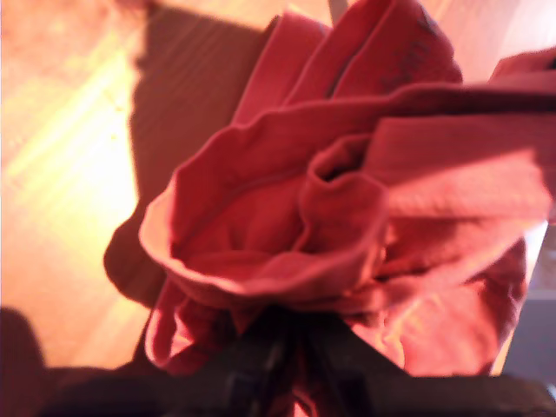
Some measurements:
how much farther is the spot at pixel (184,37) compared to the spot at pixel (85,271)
0.023 meters
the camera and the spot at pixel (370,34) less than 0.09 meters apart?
No
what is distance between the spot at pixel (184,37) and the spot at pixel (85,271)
0.086 meters
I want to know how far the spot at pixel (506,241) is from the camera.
0.104 meters
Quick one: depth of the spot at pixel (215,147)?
0.119 meters
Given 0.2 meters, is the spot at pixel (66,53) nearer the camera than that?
Yes
